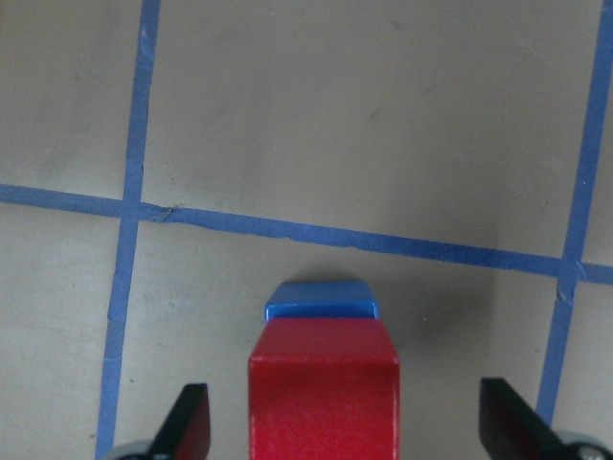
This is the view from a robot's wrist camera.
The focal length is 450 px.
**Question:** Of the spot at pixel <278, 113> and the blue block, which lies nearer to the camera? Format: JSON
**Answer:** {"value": "blue block"}

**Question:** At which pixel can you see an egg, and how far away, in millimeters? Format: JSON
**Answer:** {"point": null, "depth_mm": null}

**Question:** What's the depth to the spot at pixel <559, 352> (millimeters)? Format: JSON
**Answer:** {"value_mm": 238}

